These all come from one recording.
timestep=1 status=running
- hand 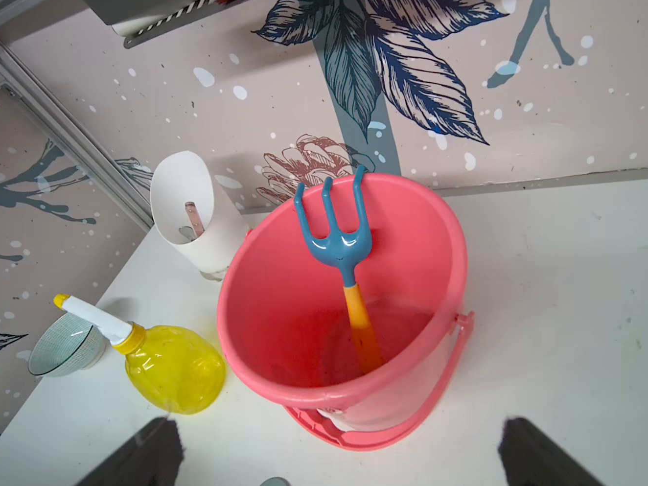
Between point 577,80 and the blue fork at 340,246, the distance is 38 cm.
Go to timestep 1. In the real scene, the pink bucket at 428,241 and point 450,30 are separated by 29 cm, point to point.
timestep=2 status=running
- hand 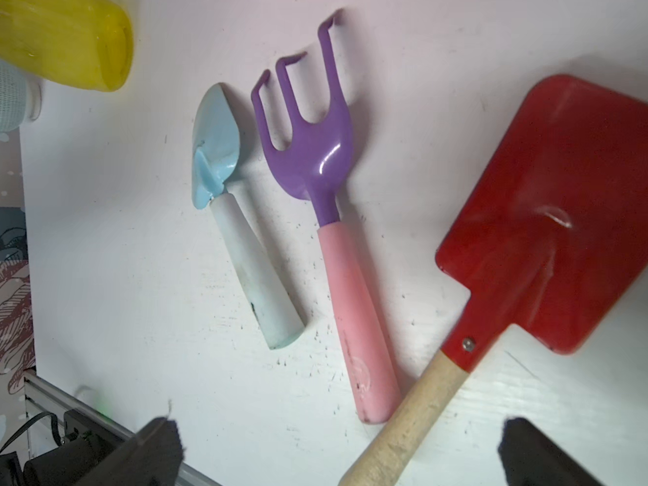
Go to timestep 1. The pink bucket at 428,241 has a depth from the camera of 31 cm.
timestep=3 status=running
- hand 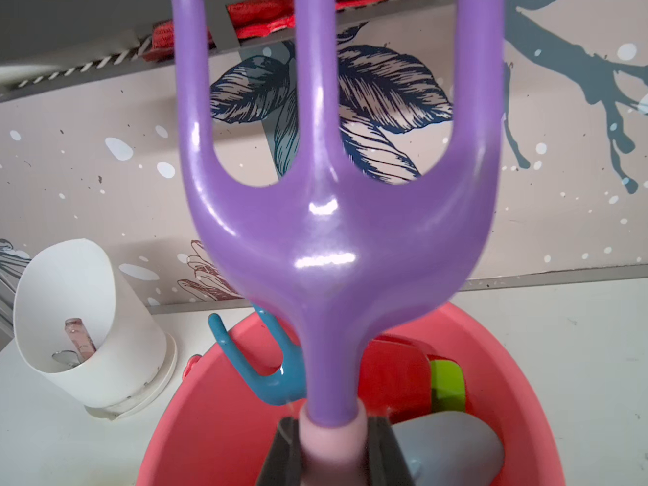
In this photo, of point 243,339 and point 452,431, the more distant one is point 243,339.
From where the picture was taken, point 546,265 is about 47 cm away.
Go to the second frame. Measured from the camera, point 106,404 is 42 cm away.
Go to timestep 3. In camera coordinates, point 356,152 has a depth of 43 cm.
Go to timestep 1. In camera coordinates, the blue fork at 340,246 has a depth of 33 cm.
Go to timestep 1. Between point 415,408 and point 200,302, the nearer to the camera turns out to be point 415,408.
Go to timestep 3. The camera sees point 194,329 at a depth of 51 cm.
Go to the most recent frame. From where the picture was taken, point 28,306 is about 39 cm away.
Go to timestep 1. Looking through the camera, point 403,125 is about 52 cm away.
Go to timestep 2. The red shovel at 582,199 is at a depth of 12 cm.
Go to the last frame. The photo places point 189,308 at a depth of 58 cm.
